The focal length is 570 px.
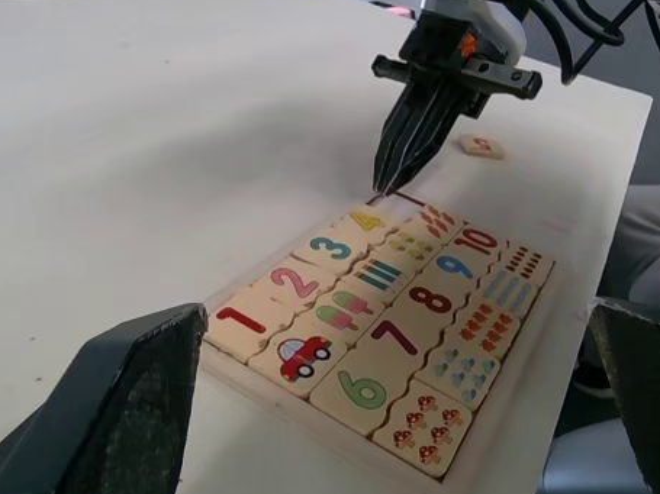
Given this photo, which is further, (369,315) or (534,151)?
(534,151)

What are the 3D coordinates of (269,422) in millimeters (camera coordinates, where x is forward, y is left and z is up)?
(203, 21, -62)

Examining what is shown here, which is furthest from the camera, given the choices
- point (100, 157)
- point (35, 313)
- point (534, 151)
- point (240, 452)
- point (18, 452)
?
point (534, 151)

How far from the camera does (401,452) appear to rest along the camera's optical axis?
201 millimetres

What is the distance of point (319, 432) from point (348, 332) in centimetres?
5.4

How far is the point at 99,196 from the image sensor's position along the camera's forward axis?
0.302 metres

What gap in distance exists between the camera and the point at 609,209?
1.372ft

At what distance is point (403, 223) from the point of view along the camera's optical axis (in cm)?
33.4

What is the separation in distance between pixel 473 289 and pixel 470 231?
0.192 ft

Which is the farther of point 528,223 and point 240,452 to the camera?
point 528,223

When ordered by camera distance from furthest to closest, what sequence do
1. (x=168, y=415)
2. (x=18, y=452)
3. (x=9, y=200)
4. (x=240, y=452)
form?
1. (x=9, y=200)
2. (x=240, y=452)
3. (x=168, y=415)
4. (x=18, y=452)

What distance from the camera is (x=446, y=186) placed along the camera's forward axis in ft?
1.297

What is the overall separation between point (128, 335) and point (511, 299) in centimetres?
24.5

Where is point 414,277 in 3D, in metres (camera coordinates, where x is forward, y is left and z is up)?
(0.290, -0.043, -0.015)

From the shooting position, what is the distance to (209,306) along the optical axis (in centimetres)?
24.6

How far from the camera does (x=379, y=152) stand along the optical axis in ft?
1.172

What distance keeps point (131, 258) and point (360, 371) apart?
11.8 cm

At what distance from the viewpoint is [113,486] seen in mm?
64

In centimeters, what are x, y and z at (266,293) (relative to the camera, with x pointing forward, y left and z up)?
(25.8, 2.8, -2.1)

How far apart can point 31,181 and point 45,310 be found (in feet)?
0.345

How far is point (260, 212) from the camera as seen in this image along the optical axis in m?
0.320

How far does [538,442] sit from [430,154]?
0.195 metres
